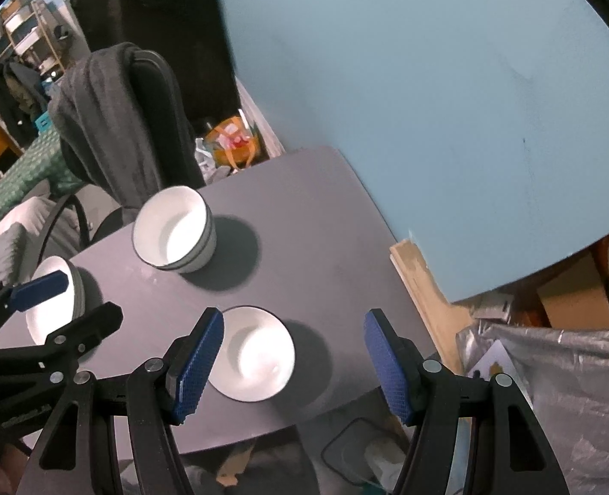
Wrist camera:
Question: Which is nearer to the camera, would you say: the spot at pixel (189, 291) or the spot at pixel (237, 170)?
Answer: Checking the spot at pixel (189, 291) against the spot at pixel (237, 170), the one with less depth is the spot at pixel (189, 291).

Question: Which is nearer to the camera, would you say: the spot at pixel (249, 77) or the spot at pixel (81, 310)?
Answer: Checking the spot at pixel (249, 77) against the spot at pixel (81, 310), the one with less depth is the spot at pixel (81, 310).

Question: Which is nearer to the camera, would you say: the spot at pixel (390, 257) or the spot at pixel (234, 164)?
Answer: Checking the spot at pixel (390, 257) against the spot at pixel (234, 164), the one with less depth is the spot at pixel (390, 257).

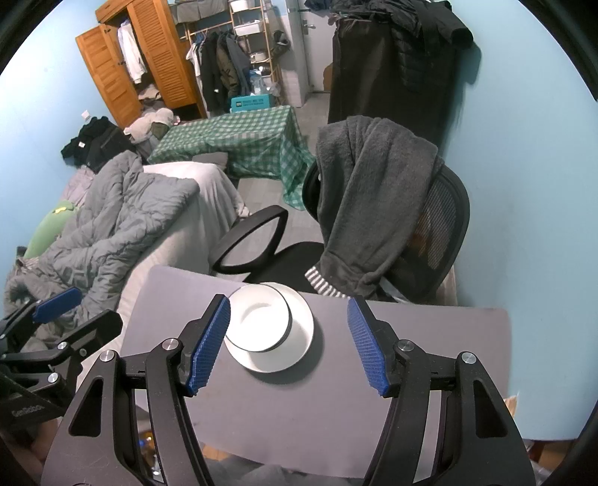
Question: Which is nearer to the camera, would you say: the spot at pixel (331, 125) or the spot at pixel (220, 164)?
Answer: Checking the spot at pixel (331, 125) against the spot at pixel (220, 164), the one with less depth is the spot at pixel (331, 125).

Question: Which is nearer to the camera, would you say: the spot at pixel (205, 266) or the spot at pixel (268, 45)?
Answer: Checking the spot at pixel (205, 266) against the spot at pixel (268, 45), the one with less depth is the spot at pixel (205, 266).

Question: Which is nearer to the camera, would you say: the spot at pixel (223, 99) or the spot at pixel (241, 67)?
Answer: Checking the spot at pixel (223, 99) against the spot at pixel (241, 67), the one with less depth is the spot at pixel (241, 67).

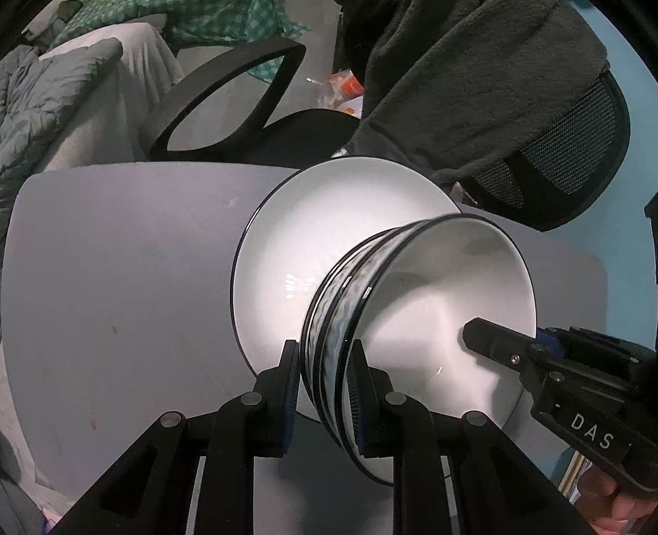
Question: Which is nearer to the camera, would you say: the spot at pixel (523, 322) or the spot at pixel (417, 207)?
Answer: Checking the spot at pixel (523, 322) against the spot at pixel (417, 207), the one with less depth is the spot at pixel (523, 322).

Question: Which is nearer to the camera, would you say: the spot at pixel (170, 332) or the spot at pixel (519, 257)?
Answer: Checking the spot at pixel (170, 332) against the spot at pixel (519, 257), the one with less depth is the spot at pixel (519, 257).

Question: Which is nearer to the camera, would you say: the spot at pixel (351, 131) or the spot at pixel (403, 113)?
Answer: Checking the spot at pixel (351, 131) against the spot at pixel (403, 113), the one with less depth is the spot at pixel (403, 113).

